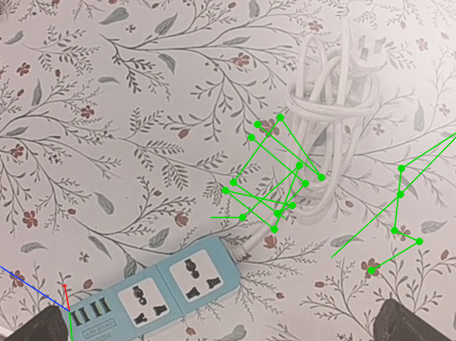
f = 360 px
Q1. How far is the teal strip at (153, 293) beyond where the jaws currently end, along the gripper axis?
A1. 13.5 cm.

